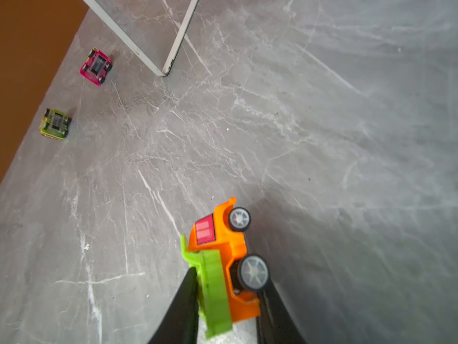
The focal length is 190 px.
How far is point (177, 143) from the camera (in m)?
0.180
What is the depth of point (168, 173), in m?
0.173
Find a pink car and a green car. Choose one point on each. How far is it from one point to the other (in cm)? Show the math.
Pink car: at (97, 66), depth ~ 30.1 cm
Green car: at (55, 121), depth ~ 30.7 cm
Gap in the image plane ~ 10.6 cm
Depth gap = 30.7 - 30.1 = 0.6 cm
Straight-line distance = sqrt(gap in the image plane**2 + depth gap**2) = sqrt(10.6**2 + 0.6**2) = 10.6 cm
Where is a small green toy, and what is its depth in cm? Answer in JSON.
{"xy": [204, 259], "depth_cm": 8.1}
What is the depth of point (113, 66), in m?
0.310
